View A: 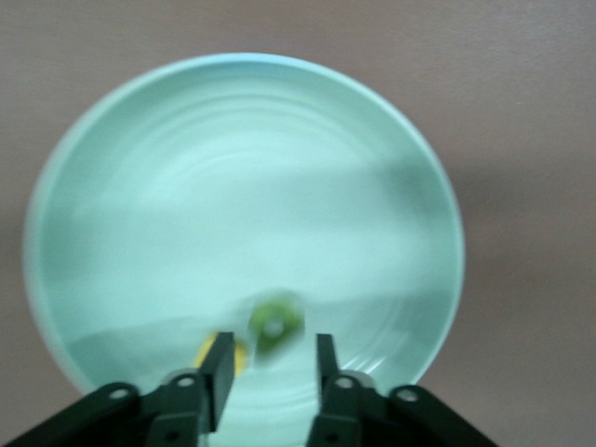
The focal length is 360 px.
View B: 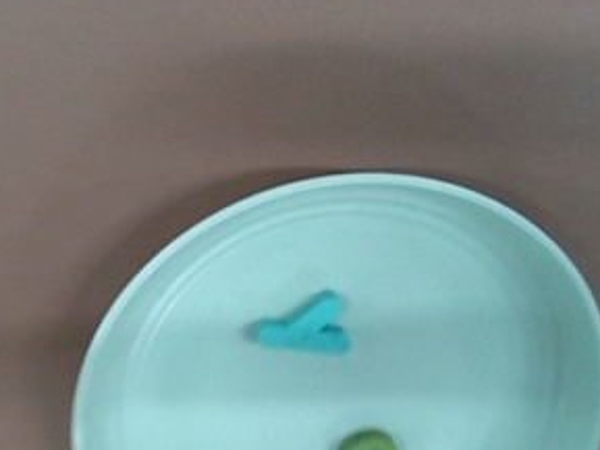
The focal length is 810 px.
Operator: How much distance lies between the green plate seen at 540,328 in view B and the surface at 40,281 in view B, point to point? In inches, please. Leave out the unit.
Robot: 7.2
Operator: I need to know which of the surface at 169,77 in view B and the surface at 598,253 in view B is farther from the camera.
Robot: surface at 598,253 in view B
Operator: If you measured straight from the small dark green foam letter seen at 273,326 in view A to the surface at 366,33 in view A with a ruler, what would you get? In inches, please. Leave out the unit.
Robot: 6.0
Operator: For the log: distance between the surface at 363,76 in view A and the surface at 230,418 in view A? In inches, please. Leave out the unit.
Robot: 7.6
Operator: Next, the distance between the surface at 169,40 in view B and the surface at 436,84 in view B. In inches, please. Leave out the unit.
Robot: 3.6
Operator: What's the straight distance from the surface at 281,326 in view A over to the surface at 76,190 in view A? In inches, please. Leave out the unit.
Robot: 4.7
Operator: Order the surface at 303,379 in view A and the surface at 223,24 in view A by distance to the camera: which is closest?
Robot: surface at 223,24 in view A
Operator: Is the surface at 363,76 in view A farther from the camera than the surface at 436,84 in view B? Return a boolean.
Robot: false
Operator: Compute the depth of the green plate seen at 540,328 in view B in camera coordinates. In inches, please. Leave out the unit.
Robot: 11.9
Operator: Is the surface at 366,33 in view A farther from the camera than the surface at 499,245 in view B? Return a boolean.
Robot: false
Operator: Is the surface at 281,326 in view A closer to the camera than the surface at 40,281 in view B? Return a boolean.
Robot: true
